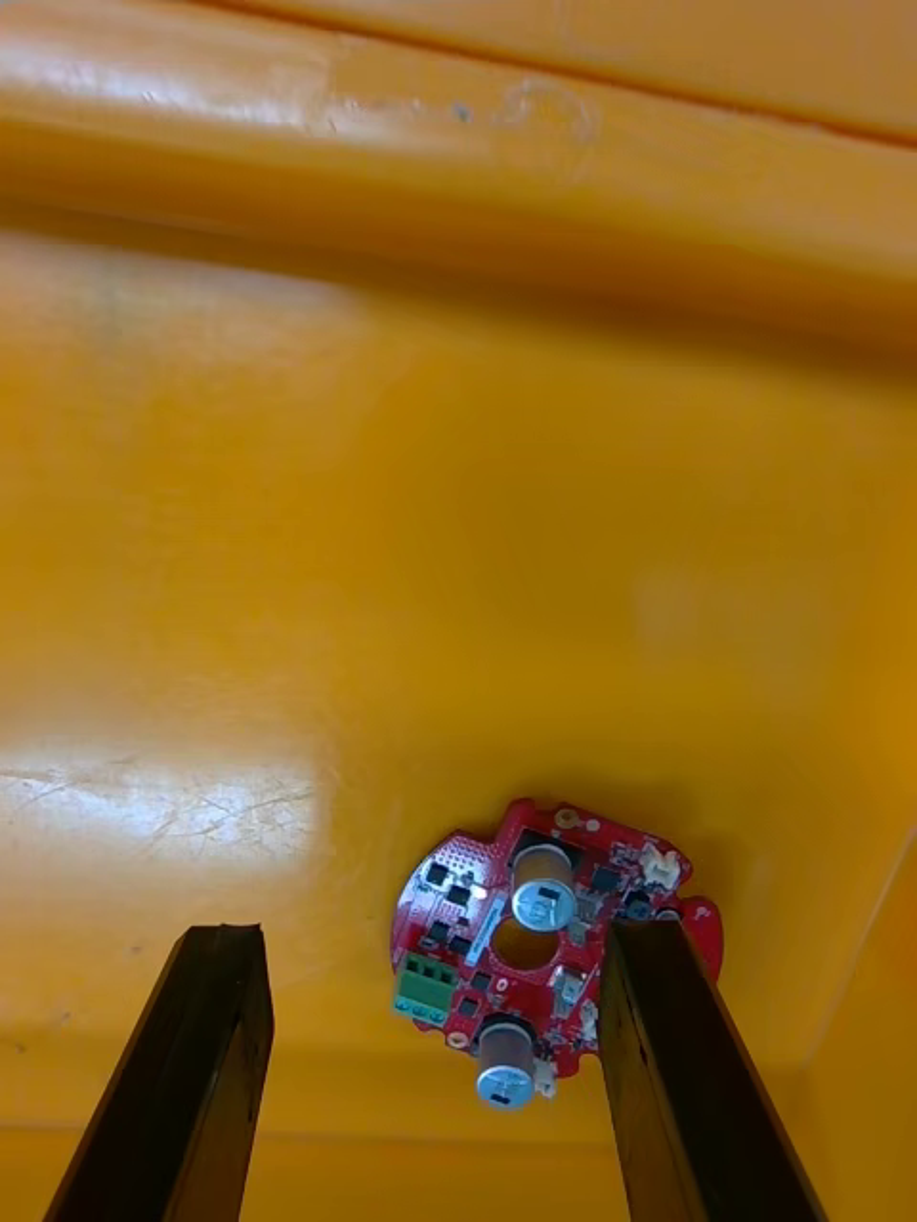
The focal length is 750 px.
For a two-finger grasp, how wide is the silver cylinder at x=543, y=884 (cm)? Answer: 1.4
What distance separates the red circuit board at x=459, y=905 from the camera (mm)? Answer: 205
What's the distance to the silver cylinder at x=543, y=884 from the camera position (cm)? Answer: 18.3
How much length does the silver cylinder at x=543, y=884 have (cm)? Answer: 2.0
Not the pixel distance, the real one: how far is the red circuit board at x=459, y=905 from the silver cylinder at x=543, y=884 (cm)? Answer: 3.3
